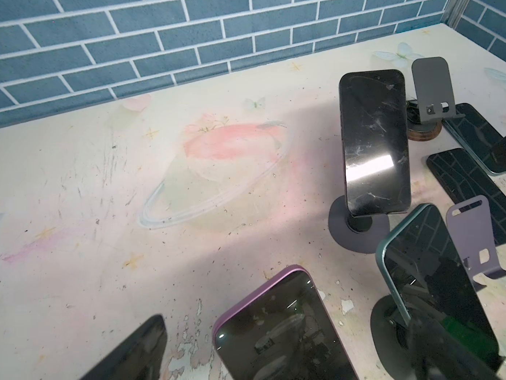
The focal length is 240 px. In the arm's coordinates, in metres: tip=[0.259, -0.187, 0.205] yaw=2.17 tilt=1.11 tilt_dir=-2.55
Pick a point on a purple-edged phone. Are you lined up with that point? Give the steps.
Purple-edged phone: at (276, 338)
Spot straight below the gripper: (279, 346)
Offset right in the picture ~ -0.002 m
Offset up in the picture ~ 0.004 m
Picture right, in the arm's axes = (cos(yaw), sin(yaw)) = (cos(2.17), sin(2.17)) = (-0.564, 0.826)
Picture up, in the arm's axes = (-sin(yaw), cos(yaw)) = (-0.826, -0.564)
Move = offset right * picture right + offset up * picture up = -0.002 * (-0.564, 0.826) + 0.004 * (-0.826, -0.564) = (-0.002, -0.004) m
Goal = tip + move = (0.259, -0.187) + (-0.002, -0.004) = (0.257, -0.191) m
Distance to move = sqrt((-0.002)**2 + (-0.004)**2) = 0.004 m
Lined up (within 0.02 m)? 0.004 < 0.02, so yes
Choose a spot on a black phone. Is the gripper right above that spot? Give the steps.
Black phone: at (464, 181)
Spot straight below the gripper: (279, 346)
Offset right in the picture ~ 0.281 m
Offset up in the picture ~ 0.204 m
Picture right, in the arm's axes = (cos(yaw), sin(yaw)) = (cos(2.17), sin(2.17)) = (-0.564, 0.826)
Picture up, in the arm's axes = (-sin(yaw), cos(yaw)) = (-0.826, -0.564)
Move = offset right * picture right + offset up * picture up = 0.281 * (-0.564, 0.826) + 0.204 * (-0.826, -0.564) = (-0.327, 0.117) m
Goal = tip + move = (0.259, -0.187) + (-0.327, 0.117) = (-0.068, -0.070) m
Distance to move = sqrt((-0.327)**2 + 0.117**2) = 0.347 m
Lined up (within 0.02 m)? 0.347 >= 0.02, so no
